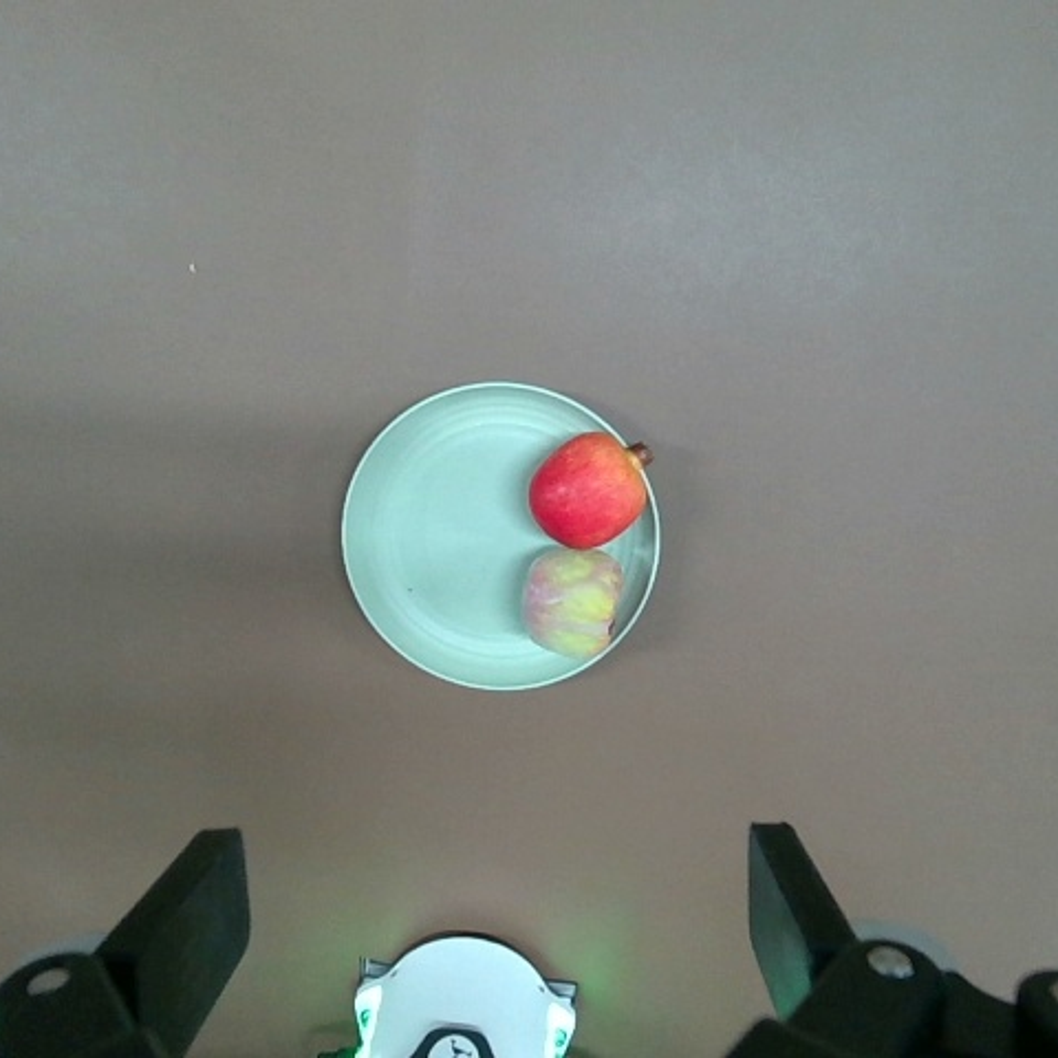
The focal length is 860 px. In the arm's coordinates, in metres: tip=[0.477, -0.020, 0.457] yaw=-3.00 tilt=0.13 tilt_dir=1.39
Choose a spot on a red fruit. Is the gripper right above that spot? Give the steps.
Red fruit: pixel (589, 486)
Going straight down, the gripper lands at: (556, 481)
Offset right in the picture ≈ 0.021 m
Offset up in the picture ≈ -0.002 m
Picture right, in the arm's axes = (cos(yaw), sin(yaw)) = (cos(-3.00), sin(-3.00)) = (-0.990, -0.141)
Picture up, in the arm's axes = (-sin(yaw), cos(yaw)) = (0.141, -0.990)
Move = offset right × picture right + offset up × picture up = 0.021 × (-0.990, -0.141) + (-0.002) × (0.141, -0.990) = (-0.021, -0.001) m
Goal = tip + move = (0.477, -0.020) + (-0.021, -0.001) = (0.456, -0.021) m
Distance to move = √((-0.021)² + (-0.001)²) = 0.021 m
Lined up (within 0.02 m)? 0.021 ≥ 0.02, so no
